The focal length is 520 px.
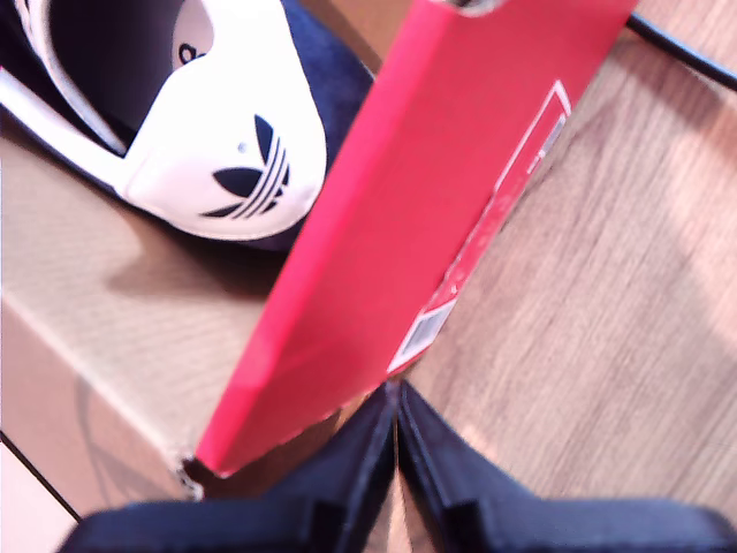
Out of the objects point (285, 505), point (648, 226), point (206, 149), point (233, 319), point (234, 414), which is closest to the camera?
point (285, 505)

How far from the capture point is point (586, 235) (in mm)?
165

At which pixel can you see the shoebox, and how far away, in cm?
(426, 196), 9.6 cm

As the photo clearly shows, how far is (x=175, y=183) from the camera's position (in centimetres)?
11.4

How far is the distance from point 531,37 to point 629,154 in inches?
3.10

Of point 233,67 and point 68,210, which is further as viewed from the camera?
point 68,210

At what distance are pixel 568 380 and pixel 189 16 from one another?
17.7cm

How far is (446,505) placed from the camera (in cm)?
7.5

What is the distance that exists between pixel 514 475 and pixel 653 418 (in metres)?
0.049

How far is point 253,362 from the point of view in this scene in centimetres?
8.2

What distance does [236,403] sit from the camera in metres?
0.084

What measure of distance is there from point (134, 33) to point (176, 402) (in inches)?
5.75

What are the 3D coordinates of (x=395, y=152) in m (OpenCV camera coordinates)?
(0.002, -0.020, 0.076)

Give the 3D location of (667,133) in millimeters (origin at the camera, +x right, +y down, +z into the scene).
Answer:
(84, -45, 153)

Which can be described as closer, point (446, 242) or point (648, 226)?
point (446, 242)

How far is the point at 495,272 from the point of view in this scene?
0.177 metres

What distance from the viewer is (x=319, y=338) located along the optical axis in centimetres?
9.2

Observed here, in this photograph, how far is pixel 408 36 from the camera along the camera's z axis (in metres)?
0.068
